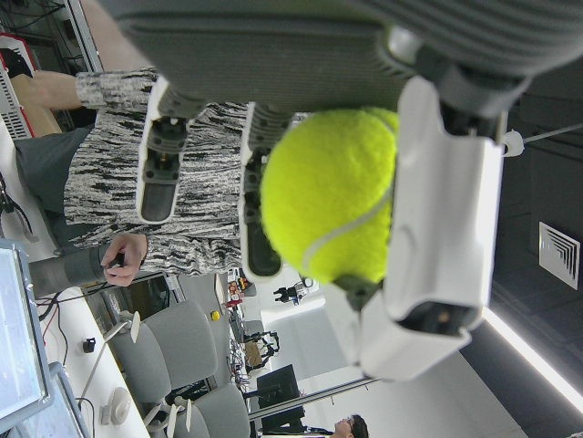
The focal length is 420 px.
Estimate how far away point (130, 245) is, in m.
0.940
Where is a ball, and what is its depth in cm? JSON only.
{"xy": [332, 205], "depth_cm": 10.3}
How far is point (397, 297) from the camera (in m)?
0.076
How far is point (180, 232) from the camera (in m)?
1.019
